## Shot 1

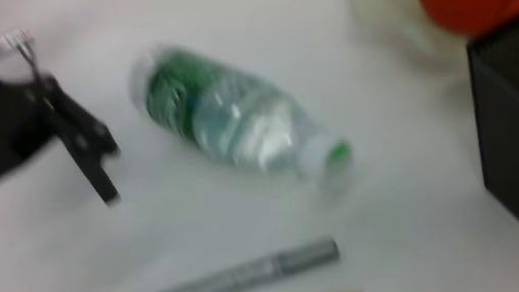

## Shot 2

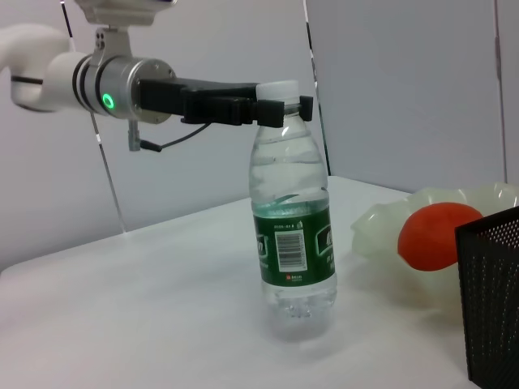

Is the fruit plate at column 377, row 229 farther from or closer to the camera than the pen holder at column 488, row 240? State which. farther
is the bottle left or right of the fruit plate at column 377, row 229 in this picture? left
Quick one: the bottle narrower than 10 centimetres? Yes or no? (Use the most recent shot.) yes
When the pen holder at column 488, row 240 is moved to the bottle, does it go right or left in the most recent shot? left
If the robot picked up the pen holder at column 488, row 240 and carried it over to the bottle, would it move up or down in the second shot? up
